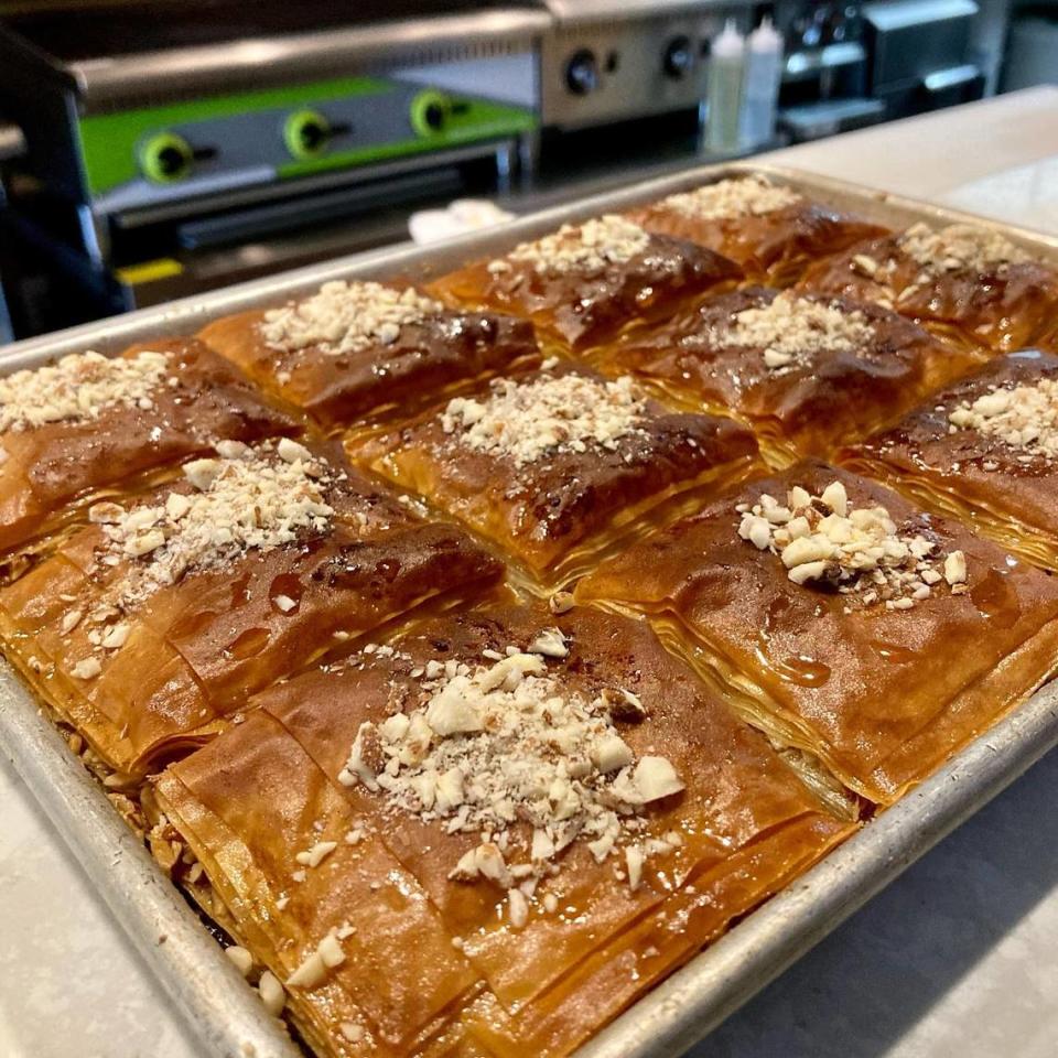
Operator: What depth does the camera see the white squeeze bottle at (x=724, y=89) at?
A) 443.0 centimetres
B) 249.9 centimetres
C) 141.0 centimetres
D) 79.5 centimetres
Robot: B) 249.9 centimetres
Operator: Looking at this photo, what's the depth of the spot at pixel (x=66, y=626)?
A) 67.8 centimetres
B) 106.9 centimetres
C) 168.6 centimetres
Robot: B) 106.9 centimetres
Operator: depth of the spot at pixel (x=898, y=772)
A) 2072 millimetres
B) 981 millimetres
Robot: B) 981 millimetres
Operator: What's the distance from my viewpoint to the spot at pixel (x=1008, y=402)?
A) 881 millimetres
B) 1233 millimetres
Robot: B) 1233 millimetres
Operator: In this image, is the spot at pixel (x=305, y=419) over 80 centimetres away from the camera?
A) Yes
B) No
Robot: A) Yes
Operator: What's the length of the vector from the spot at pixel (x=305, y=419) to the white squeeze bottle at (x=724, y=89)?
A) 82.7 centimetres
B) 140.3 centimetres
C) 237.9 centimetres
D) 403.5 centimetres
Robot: B) 140.3 centimetres
